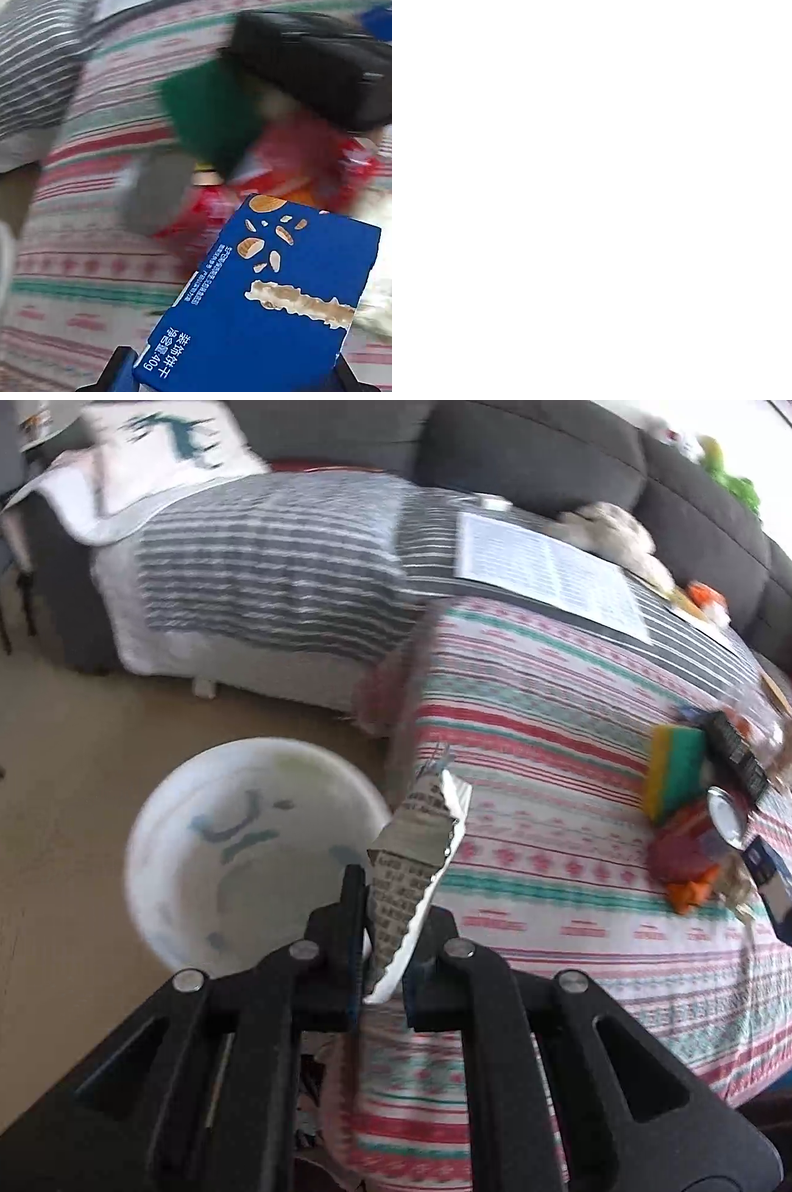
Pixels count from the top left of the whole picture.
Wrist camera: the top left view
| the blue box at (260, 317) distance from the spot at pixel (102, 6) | 0.508 meters |
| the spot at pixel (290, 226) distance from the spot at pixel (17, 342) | 0.281 meters |
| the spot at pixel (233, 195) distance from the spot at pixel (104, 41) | 0.387 meters |
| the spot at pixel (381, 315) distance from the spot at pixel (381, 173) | 0.104 meters |
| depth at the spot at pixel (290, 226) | 0.128 meters |
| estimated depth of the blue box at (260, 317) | 0.108 meters |
